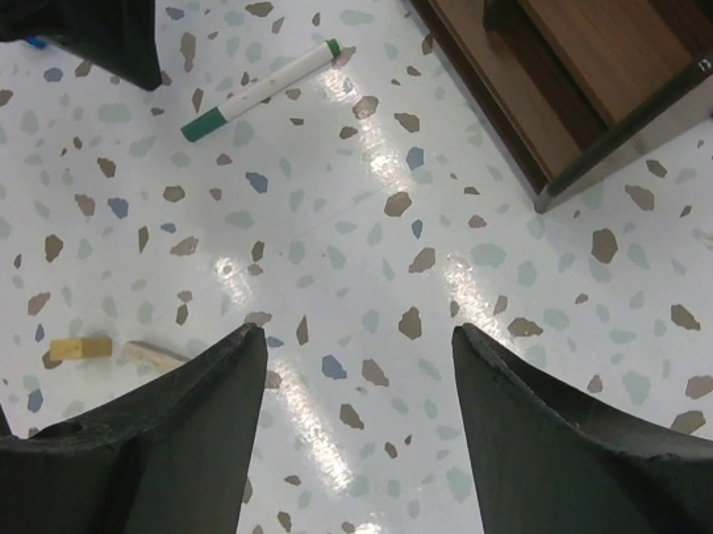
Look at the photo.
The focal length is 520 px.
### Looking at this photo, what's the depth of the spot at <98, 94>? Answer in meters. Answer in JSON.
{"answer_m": 0.382}

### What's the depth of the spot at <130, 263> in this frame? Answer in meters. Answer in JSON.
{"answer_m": 0.359}

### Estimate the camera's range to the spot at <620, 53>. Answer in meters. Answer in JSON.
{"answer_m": 0.242}

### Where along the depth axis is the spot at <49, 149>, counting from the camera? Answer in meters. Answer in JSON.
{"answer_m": 0.382}

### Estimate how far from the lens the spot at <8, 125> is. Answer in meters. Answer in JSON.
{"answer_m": 0.390}

